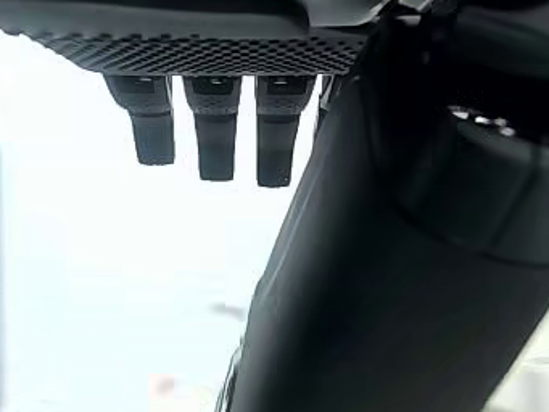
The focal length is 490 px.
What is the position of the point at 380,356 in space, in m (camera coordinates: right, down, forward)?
(0.016, 0.022, 0.076)

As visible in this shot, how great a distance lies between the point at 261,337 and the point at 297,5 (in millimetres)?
53

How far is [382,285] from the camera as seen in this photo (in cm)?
6.9

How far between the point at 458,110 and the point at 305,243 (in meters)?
0.028

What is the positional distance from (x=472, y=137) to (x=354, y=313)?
0.098 ft

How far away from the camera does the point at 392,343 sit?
0.245 feet

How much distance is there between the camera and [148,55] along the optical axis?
0.082 meters

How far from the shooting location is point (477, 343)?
0.242 feet

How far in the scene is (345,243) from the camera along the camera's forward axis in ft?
0.223

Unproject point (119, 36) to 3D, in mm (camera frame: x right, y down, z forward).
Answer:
(-23, -25, 70)

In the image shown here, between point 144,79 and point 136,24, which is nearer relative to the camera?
point 136,24

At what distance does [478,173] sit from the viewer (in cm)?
5.9

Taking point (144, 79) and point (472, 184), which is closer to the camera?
point (472, 184)

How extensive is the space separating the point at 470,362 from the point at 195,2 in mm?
64

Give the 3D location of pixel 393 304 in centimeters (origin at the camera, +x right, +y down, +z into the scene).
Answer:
(1.6, 1.4, 7.1)

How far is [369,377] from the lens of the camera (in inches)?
3.11

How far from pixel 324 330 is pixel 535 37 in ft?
0.159

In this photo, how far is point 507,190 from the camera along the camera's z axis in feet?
0.195

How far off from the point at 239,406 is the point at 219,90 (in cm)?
8.1

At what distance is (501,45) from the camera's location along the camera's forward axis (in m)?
0.061
